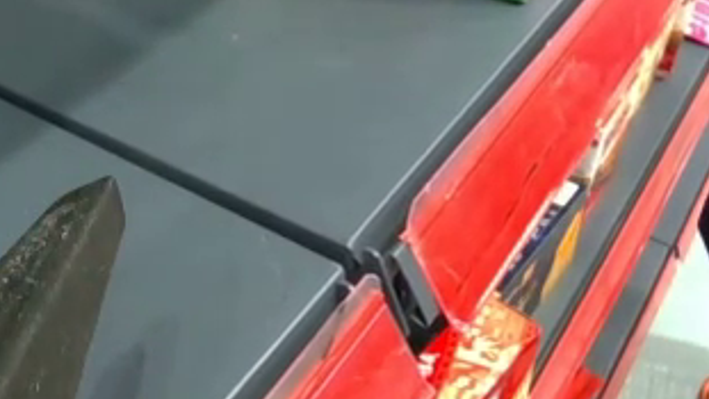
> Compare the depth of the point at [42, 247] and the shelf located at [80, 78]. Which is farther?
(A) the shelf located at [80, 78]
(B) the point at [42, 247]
(A) the shelf located at [80, 78]
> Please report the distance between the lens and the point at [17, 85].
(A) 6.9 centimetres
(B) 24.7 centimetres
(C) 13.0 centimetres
(B) 24.7 centimetres
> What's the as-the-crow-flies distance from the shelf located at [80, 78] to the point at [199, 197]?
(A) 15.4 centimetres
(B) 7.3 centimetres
(B) 7.3 centimetres
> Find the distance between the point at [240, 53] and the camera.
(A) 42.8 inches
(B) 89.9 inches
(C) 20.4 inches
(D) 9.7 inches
(D) 9.7 inches
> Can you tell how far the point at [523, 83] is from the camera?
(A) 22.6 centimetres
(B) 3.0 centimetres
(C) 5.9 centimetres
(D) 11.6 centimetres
(A) 22.6 centimetres
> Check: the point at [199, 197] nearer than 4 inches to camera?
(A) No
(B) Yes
(A) No
